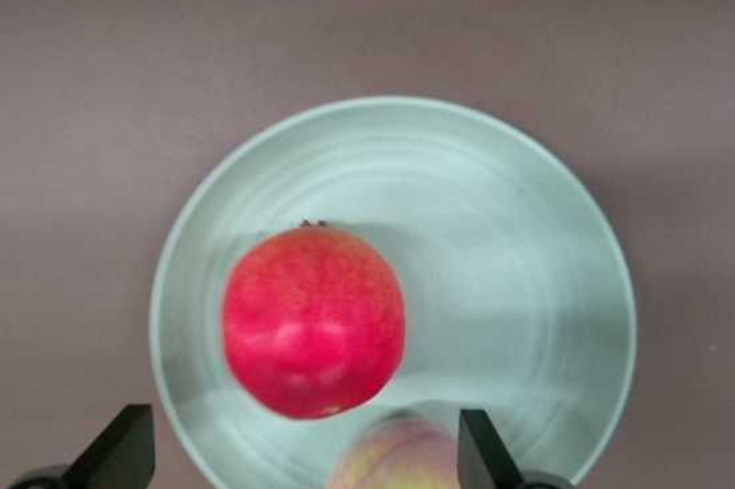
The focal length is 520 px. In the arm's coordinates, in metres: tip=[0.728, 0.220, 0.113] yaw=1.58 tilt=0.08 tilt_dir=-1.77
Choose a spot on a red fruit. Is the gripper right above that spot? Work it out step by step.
Red fruit: at (313, 319)
Going straight down, the gripper lands at: (325, 372)
Offset right in the image: about -0.004 m
Offset up in the image: about 0.021 m
Image right, in the arm's axes = (cos(yaw), sin(yaw)) = (cos(1.58), sin(1.58)) = (-0.009, 1.000)
Image up, in the arm's axes = (-sin(yaw), cos(yaw)) = (-1.000, -0.009)
Move = offset right * image right + offset up * image up = -0.004 * (-0.009, 1.000) + 0.021 * (-1.000, -0.009) = (-0.021, -0.004) m
Target = tip + move = (0.728, 0.220) + (-0.021, -0.004) = (0.707, 0.216) m
Distance to move = sqrt((-0.021)^2 + (-0.004)^2) = 0.021 m
Lined up (within 0.02 m)? 0.021 >= 0.02, so no
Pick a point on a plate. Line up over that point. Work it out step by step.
Plate: at (503, 268)
Going straight down, the gripper lands at: (325, 372)
Offset right in the image: about 0.084 m
Offset up in the image: about 0.028 m
Image right, in the arm's axes = (cos(yaw), sin(yaw)) = (cos(1.58), sin(1.58)) = (-0.009, 1.000)
Image up, in the arm's axes = (-sin(yaw), cos(yaw)) = (-1.000, -0.009)
Move = offset right * image right + offset up * image up = 0.084 * (-0.009, 1.000) + 0.028 * (-1.000, -0.009) = (-0.029, 0.084) m
Target = tip + move = (0.728, 0.220) + (-0.029, 0.084) = (0.699, 0.304) m
Distance to move = sqrt((-0.029)^2 + 0.084^2) = 0.089 m
Lined up already (within 0.02 m)? 0.089 >= 0.02, so no
